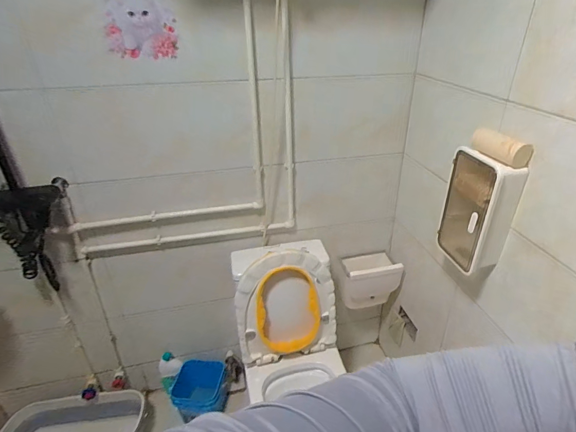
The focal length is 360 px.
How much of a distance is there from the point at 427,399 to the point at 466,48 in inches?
40.82

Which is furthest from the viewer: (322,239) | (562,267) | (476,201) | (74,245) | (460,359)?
(322,239)

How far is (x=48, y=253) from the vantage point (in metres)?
1.37

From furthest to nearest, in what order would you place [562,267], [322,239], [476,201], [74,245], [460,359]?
[322,239] > [74,245] > [476,201] > [562,267] > [460,359]

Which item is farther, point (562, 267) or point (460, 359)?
point (562, 267)

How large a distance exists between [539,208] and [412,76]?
0.70 m

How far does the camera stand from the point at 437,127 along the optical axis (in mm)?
1176

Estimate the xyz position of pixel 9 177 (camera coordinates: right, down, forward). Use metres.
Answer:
(-0.949, -0.131, 1.296)

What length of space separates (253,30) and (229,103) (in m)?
0.34

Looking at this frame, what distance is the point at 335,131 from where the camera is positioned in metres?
1.35

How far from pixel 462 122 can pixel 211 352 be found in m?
1.42

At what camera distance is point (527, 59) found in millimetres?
812

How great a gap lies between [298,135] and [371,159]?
0.34 m

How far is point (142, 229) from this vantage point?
1327mm

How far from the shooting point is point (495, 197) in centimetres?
84.6

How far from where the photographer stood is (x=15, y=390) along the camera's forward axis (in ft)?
5.05

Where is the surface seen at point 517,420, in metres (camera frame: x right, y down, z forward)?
(0.177, 0.158, 0.264)

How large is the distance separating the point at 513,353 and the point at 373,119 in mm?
1196

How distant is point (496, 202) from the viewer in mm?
855

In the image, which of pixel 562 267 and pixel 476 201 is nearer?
pixel 562 267

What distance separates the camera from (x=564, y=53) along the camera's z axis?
2.341 ft

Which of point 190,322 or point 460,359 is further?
point 190,322

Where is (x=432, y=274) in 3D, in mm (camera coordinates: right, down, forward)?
(578, 234, 1396)
